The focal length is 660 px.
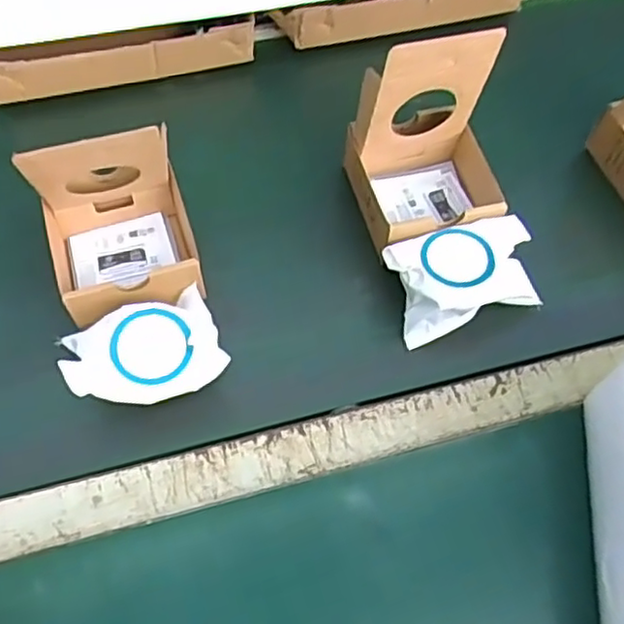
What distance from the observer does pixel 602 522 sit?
0.41m

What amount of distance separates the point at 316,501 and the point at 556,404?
0.609 feet

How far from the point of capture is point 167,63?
601mm

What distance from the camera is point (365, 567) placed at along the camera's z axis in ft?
1.36

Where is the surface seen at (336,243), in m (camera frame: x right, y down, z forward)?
(0.021, -0.057, 0.553)

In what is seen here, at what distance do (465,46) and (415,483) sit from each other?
301mm

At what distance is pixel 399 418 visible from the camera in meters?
0.46

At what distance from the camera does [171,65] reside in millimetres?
604

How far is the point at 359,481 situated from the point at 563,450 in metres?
0.14

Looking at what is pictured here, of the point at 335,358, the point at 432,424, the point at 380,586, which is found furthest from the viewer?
the point at 335,358

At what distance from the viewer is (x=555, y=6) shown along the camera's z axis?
68.0 cm

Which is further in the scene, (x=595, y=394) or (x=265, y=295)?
(x=265, y=295)

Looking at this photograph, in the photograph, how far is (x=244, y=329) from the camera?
1.720 ft

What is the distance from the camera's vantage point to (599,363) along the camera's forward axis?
48.9 cm

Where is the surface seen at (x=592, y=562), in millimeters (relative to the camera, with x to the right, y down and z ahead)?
(176, 157, 414)

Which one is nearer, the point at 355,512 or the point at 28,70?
the point at 355,512

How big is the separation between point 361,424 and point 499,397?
10.1cm

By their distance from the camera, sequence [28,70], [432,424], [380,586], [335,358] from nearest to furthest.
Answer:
[380,586], [432,424], [335,358], [28,70]

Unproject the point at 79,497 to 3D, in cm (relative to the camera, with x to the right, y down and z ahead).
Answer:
(-14.9, 11.9, 42.3)

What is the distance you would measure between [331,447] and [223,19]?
0.41m

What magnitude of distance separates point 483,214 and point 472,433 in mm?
167

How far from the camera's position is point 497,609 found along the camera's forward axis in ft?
1.32

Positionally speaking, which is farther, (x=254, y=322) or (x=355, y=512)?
(x=254, y=322)
